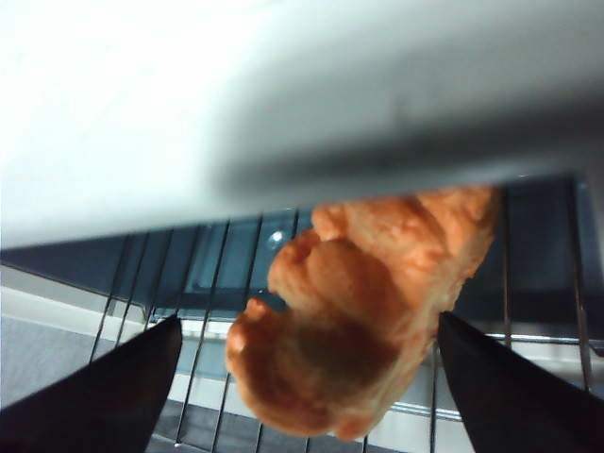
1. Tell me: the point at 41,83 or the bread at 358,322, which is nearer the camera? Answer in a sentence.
From the camera's viewpoint, the closer of the point at 41,83 and the bread at 358,322 is the point at 41,83.
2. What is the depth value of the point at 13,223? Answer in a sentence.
The z-distance from the camera to the point at 13,223 is 101 millimeters.
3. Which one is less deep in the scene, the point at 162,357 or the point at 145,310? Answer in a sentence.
In the comparison between the point at 162,357 and the point at 145,310, the closer to the camera is the point at 162,357.
